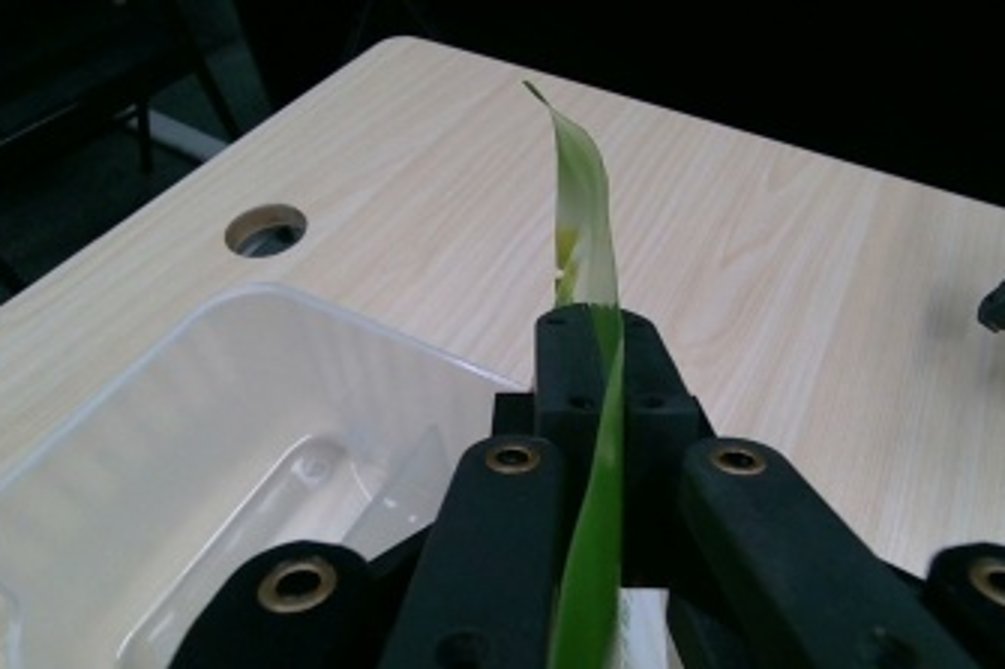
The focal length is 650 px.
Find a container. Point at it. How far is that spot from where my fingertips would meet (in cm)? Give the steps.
Where the fingertips would meet: pixel (604, 371), depth ≈ 11.2 cm
Container: pixel (136, 436), depth ≈ 23.0 cm
Ahead = object depth − fingertip depth = 23.0 − 11.2 = 11.8 cm
Right of the fingertips ≈ -15.6 cm
Down from the fingertips ≈ 2.5 cm
Straight-line distance = √(ahead² + right² + down²) = √(11.8² + (-15.6)² + 2.5²) = 19.7 cm
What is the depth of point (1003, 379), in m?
0.343
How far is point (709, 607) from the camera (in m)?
0.076
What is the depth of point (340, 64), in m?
1.419
